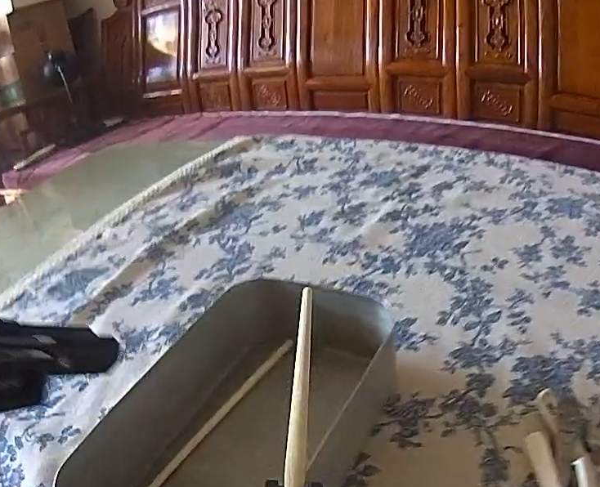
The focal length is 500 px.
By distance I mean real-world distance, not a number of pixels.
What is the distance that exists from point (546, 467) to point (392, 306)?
0.620 feet

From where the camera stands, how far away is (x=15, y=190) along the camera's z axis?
156.3cm

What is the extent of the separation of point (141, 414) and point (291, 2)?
58.61 inches

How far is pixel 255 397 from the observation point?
0.322 m

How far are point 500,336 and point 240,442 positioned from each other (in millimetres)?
204

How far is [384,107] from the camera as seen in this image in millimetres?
1419

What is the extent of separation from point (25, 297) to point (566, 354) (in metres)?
0.534

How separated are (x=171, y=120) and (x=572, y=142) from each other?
1.274m

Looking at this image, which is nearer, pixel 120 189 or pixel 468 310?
pixel 468 310

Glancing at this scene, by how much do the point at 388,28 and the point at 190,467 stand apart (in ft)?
4.442

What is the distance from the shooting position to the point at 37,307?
1.577 feet

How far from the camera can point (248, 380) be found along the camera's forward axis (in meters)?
0.336

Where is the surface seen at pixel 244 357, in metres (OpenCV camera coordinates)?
(-0.040, 0.083, 0.359)

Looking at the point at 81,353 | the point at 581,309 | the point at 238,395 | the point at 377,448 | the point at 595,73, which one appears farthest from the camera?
the point at 595,73

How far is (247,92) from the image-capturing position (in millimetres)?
1637

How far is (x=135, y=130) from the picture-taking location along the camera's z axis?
5.570 ft

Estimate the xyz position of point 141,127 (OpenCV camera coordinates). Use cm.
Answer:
(-55.1, -43.4, 171.0)

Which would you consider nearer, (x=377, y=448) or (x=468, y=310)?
(x=377, y=448)

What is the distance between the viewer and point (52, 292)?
19.88 inches

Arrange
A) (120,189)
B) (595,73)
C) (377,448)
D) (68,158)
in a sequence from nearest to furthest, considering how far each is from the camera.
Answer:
(377,448) < (120,189) < (595,73) < (68,158)

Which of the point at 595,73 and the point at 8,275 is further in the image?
the point at 595,73

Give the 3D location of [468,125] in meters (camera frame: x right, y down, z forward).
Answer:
(0.426, -0.322, 1.232)

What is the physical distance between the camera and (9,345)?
0.152 metres
